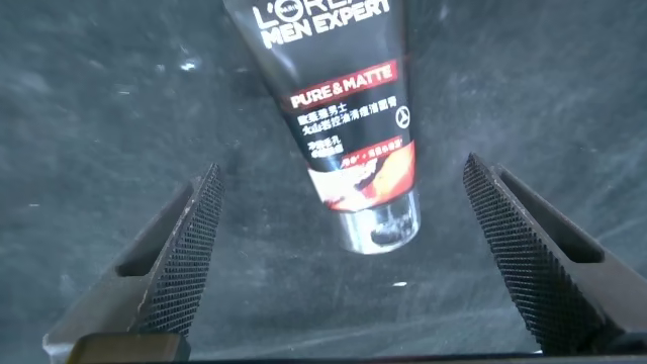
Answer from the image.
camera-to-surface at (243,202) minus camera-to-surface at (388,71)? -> 4.4 cm
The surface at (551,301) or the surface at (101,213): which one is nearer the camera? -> the surface at (551,301)
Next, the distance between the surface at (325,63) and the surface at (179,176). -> 9.0 cm
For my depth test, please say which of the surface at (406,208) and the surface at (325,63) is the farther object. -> the surface at (406,208)
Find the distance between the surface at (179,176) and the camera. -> 16.2 cm
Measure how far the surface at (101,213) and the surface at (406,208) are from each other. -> 15.0 cm
